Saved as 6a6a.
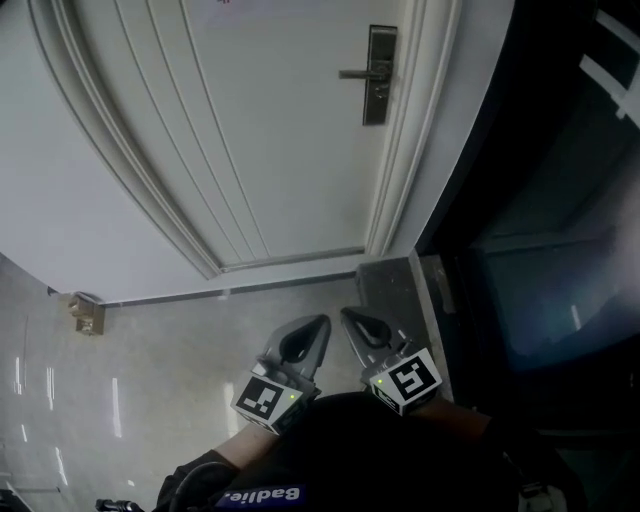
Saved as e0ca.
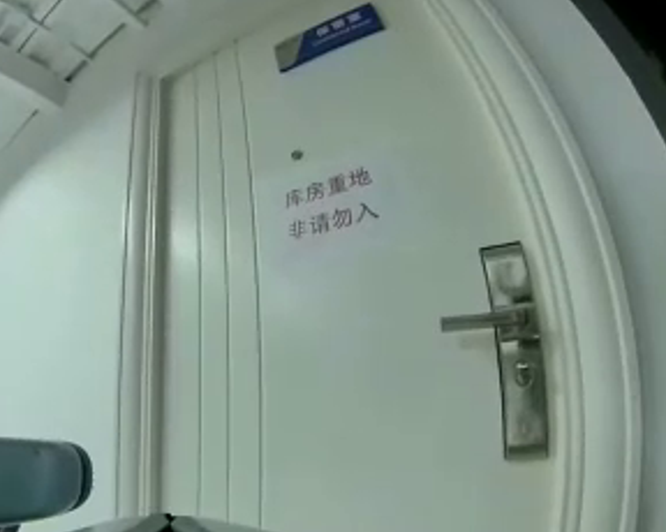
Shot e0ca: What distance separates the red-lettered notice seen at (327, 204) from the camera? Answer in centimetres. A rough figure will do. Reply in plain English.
It's roughly 78 cm from the lens.
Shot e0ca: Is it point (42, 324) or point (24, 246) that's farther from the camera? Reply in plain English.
Point (24, 246) is further away.
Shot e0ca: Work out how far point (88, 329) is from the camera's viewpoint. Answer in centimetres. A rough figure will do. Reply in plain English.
Looks like 84 cm.
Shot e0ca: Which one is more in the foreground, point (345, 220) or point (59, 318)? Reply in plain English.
Point (345, 220) is closer.
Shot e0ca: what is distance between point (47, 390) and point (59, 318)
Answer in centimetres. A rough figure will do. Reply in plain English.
That's roughly 26 cm.
